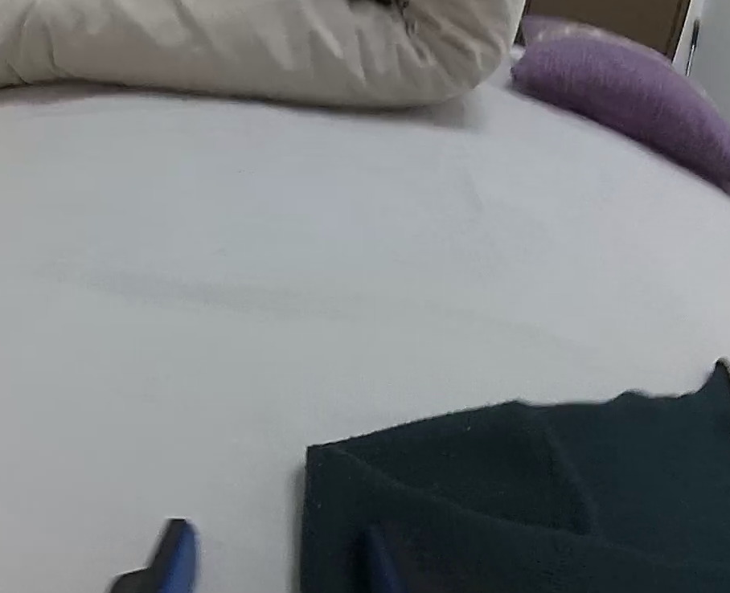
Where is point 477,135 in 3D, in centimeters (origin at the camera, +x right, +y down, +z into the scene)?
(10.3, -14.6, 41.9)

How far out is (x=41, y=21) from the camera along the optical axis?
13.37 inches

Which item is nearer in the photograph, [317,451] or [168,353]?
[317,451]

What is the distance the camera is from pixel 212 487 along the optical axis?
0.134 meters

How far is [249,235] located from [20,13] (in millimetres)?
382

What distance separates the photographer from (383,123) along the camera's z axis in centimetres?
39.2

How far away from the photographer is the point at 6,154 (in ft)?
0.947

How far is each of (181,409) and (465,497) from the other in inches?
3.82

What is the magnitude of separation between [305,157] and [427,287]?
0.141 metres

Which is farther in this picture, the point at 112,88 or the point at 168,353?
the point at 112,88

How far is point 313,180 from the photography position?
0.292 meters

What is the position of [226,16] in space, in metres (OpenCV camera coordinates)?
(-0.100, -0.239, 0.351)

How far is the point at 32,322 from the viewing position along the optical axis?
170mm

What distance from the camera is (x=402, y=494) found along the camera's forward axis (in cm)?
12.9

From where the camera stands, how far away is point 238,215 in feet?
0.818

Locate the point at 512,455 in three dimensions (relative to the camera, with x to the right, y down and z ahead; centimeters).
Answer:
(4.8, 4.7, 14.4)

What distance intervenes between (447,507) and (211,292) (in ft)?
0.426

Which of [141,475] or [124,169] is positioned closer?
[141,475]

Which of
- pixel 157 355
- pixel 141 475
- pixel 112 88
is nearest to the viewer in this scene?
pixel 141 475

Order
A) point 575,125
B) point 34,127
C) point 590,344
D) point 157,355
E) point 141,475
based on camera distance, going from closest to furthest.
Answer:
point 141,475 < point 157,355 < point 590,344 < point 34,127 < point 575,125

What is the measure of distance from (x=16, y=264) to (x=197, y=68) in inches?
9.89

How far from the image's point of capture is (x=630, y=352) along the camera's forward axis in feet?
0.759

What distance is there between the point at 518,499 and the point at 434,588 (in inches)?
2.42
